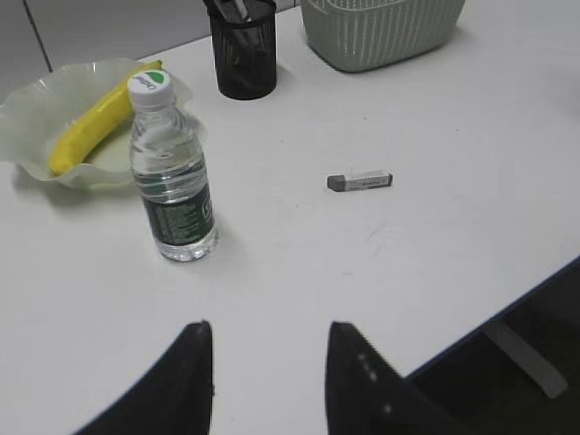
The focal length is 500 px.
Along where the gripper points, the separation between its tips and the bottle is 26.8 centimeters.
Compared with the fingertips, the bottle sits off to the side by 6.9 centimeters left.
